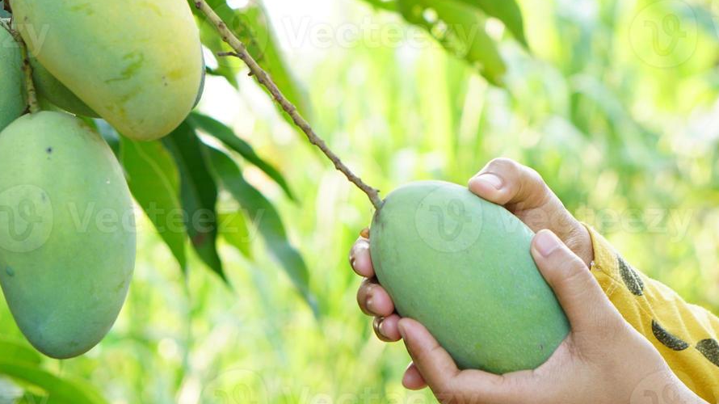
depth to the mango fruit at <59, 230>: 69.2 centimeters
